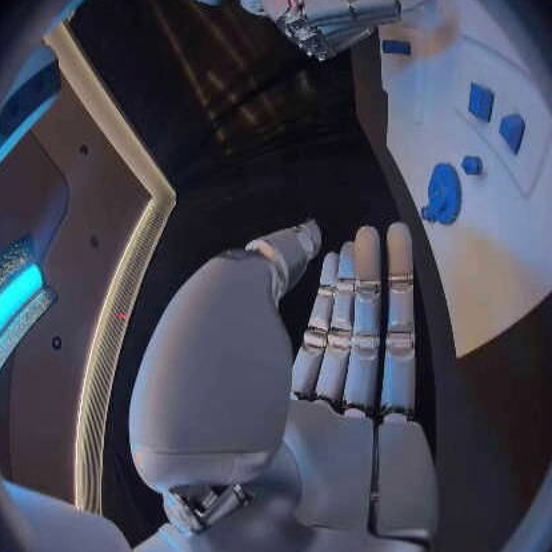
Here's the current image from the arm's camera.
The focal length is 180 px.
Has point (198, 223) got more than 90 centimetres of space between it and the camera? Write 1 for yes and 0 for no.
1
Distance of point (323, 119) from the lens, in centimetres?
97.1
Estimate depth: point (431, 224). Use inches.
8.2
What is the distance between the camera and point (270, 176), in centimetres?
106.3
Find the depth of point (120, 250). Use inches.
43.5
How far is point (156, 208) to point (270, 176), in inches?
41.7
